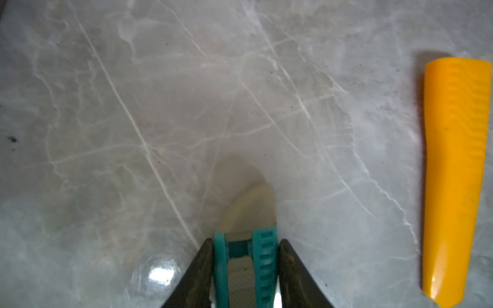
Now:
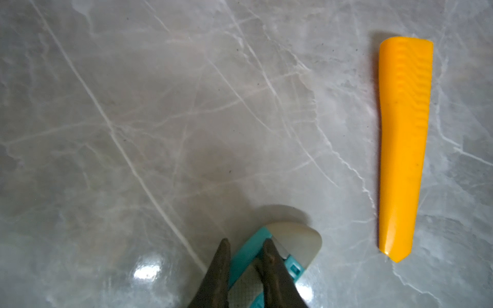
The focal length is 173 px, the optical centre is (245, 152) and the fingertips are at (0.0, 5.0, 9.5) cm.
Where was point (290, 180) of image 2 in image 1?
[322, 209]
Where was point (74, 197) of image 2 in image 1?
[110, 216]
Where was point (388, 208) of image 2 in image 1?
[435, 245]
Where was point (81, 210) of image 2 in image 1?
[115, 229]
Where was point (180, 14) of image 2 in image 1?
[216, 38]
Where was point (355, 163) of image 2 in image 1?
[396, 193]
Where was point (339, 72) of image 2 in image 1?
[378, 94]
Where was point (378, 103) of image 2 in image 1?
[423, 127]
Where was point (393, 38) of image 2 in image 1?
[443, 59]
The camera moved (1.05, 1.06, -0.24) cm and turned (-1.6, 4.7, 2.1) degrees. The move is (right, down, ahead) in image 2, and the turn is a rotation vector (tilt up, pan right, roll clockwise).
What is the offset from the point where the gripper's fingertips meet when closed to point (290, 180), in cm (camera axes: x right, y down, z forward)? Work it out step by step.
Same point in image 1: (322, 209)
Lens distortion: small, but non-square pixels can throw off triangulation
Depth ≈ 11.2 cm
Right of the camera = (x - centre x) * depth / focal length = (290 - 245) * 11.2 / 173 = 2.9 cm
Down from the camera = (y - centre y) * depth / focal length = (180 - 152) * 11.2 / 173 = 1.8 cm
Offset = (right, down, depth) - fingertips = (2.9, 1.8, 11.2) - (0.0, 5.0, 9.5) = (2.9, -3.2, 1.7) cm
Between the fingers? no
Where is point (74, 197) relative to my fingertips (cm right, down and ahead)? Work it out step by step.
Same point in image 1: (110, 216)
Lens distortion: small
Without the rotation = (110, 216) rotated by (1.6, -4.7, -2.1) degrees = (90, 220)
Disparity in y = 220 - 197 = 23 px
Pixels from centre = 220 - 152 = 68 px
Depth = (focal length * move down - pixels from centre * move ahead) / disparity = (173 * 1.06 - 68 * (-0.24)) / 23 = (183.38 - (-16.32)) / 23 = 199.7 / 23 = 8.7 cm
Right of the camera ≈ -8.6 cm
Down from the camera ≈ 2.1 cm
Offset = (right, down, depth) - fingertips = (-8.6, 2.1, 8.7) - (0.0, 5.0, 9.5) = (-8.6, -2.9, -0.8) cm
Between the fingers? no
